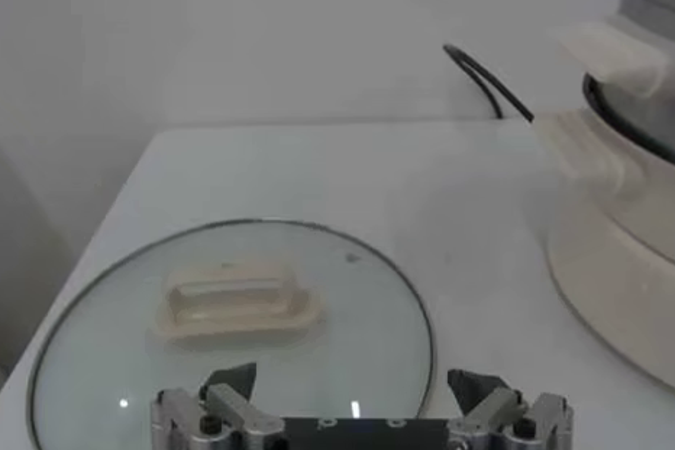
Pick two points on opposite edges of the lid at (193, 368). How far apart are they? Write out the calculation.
True size ≈ 27.7 cm
Endpoints: (31, 440), (403, 277)
Size in the image = √((403 - 31)² + (440 - 277)²) = 406 px
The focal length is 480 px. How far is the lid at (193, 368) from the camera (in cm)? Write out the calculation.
Depth = focal length × true size / size in the image = 480 × 27.7 / 406 = 32.7 cm
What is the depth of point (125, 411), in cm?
30.0
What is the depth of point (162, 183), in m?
0.52
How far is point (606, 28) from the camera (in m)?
0.27
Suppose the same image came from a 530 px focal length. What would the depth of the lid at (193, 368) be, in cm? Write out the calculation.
Depth = focal length × true size / size in the image = 530 × 27.7 / 406 = 36.2 cm
